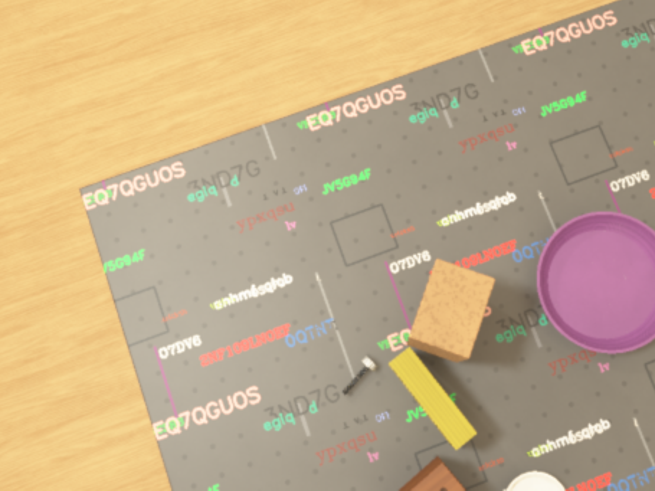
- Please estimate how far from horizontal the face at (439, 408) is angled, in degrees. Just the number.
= 0
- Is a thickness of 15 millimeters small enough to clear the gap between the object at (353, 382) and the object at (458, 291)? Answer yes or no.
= Yes.
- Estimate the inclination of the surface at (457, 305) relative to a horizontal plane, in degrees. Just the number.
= 0
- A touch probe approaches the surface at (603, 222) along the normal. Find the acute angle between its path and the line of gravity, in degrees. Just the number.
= 57
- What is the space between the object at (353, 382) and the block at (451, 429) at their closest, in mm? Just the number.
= 10
